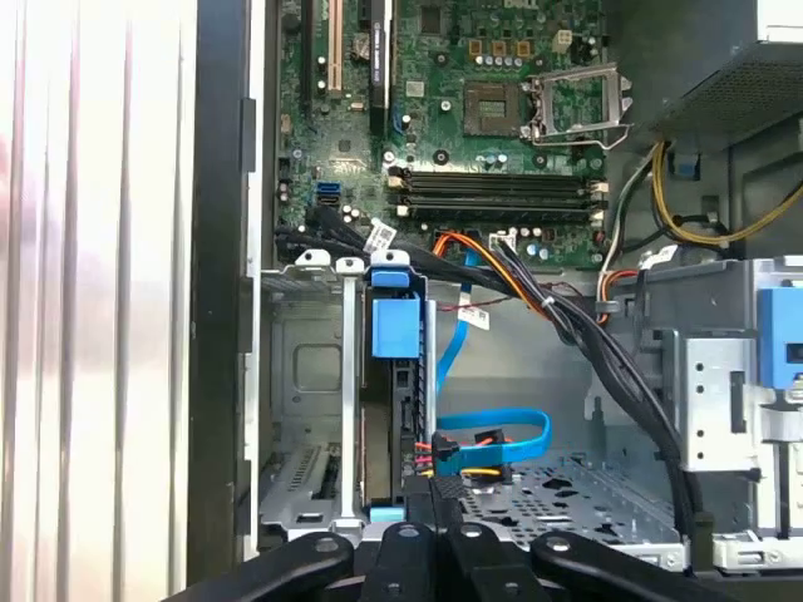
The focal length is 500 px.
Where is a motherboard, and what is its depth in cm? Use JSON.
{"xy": [410, 100], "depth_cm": 36.9}
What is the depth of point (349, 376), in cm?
22.3
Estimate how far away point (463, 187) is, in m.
0.361
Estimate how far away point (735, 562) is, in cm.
21.8
